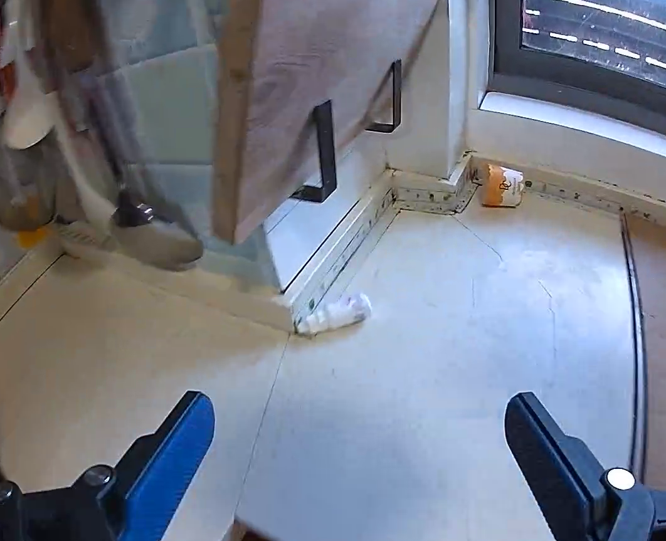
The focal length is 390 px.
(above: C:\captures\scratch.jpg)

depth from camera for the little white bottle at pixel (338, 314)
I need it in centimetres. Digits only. 37.6
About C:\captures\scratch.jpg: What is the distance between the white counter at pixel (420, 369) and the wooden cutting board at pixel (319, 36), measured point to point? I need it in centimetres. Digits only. 28.1
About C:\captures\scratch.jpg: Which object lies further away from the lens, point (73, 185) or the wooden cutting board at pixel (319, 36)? point (73, 185)
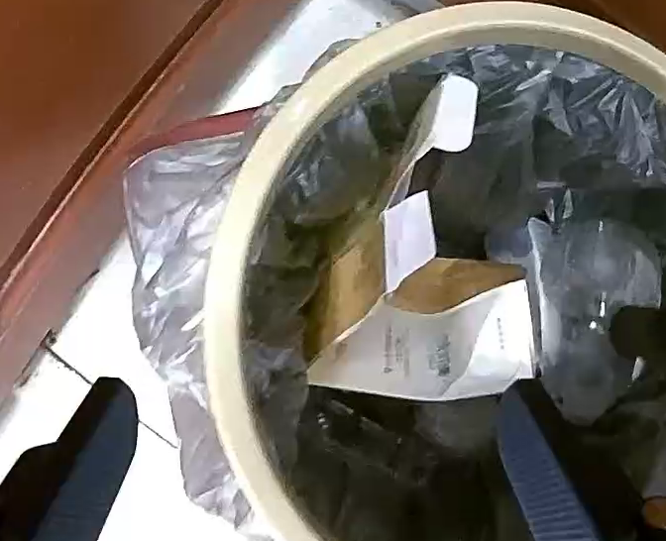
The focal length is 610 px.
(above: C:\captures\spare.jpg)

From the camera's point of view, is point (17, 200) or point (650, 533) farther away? point (17, 200)
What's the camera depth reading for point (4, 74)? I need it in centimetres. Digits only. 19.9
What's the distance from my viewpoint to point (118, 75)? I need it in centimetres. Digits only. 28.2
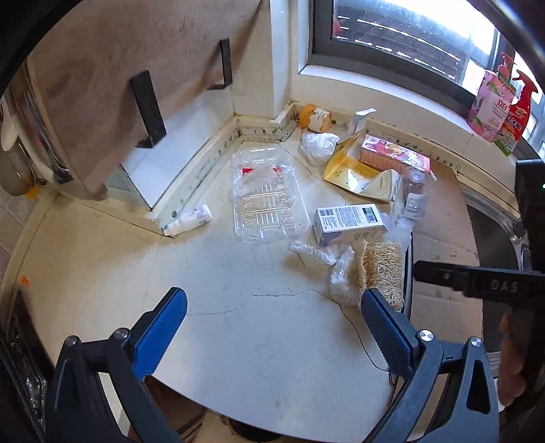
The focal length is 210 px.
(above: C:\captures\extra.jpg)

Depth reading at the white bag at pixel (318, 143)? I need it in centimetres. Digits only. 32.8
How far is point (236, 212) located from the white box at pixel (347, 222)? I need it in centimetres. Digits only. 15.6
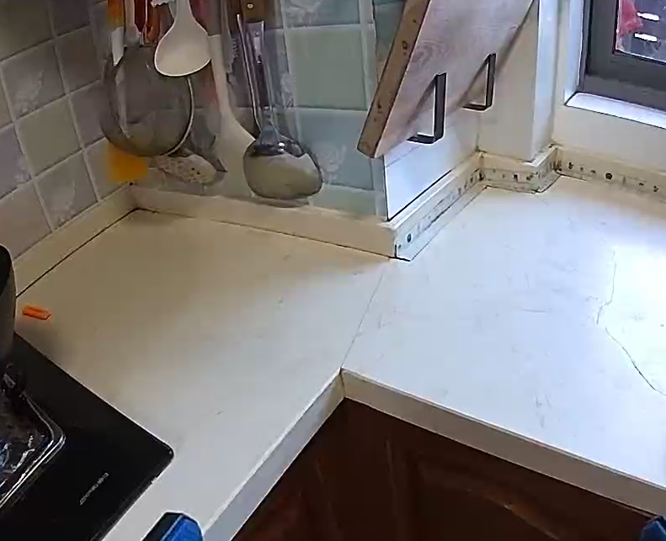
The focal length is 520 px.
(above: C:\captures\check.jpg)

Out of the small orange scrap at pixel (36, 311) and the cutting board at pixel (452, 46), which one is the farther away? small orange scrap
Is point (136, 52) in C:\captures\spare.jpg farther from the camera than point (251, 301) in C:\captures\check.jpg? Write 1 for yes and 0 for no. 0
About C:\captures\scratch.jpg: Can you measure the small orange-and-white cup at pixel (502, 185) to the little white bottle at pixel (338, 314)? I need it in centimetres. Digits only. 29.3
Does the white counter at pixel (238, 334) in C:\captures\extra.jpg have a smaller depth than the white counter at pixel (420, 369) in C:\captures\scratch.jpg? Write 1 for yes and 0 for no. 1
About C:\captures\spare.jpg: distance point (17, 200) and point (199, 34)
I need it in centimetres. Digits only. 14.7
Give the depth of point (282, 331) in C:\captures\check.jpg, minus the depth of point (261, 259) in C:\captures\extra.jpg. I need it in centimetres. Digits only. 27.5
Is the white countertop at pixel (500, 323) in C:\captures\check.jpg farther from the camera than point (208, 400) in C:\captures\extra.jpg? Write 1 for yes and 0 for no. 1
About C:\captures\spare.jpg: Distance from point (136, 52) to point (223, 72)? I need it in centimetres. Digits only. 13.1
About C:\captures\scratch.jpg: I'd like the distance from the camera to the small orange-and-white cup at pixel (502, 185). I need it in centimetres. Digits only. 48.2
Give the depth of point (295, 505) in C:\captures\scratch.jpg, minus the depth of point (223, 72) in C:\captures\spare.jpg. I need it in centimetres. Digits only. -15.2
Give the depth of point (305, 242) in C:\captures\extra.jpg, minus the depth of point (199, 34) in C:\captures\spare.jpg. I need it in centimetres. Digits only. -6.2
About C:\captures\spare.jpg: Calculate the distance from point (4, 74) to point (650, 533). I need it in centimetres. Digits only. 23.7
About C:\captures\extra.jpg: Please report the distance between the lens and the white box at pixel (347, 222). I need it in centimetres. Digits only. 24.8
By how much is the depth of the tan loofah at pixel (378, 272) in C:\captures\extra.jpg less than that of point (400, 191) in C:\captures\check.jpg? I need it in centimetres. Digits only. 40.9
